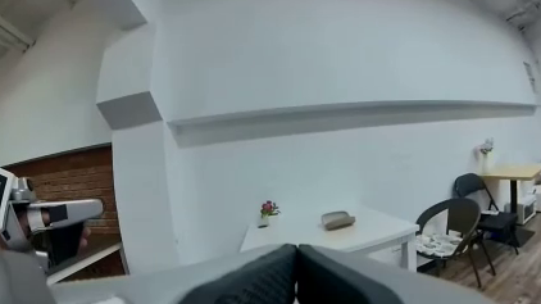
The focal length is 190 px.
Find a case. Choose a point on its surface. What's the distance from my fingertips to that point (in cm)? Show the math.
Where the fingertips would meet: at (285, 239), depth ~ 10.7 cm
Case: at (335, 222), depth ~ 93.5 cm
Forward = object depth - fingertip depth = 93.5 - 10.7 = 82.8 cm
Right of the fingertips ~ 19.8 cm
Down from the fingertips ~ 32.4 cm
Straight-line distance = sqrt(forward**2 + right**2 + down**2) = sqrt(82.8**2 + 19.8**2 + 32.4**2) = 91.1 cm
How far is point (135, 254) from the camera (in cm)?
92.0
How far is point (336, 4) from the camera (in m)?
1.365
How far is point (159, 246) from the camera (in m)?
0.955
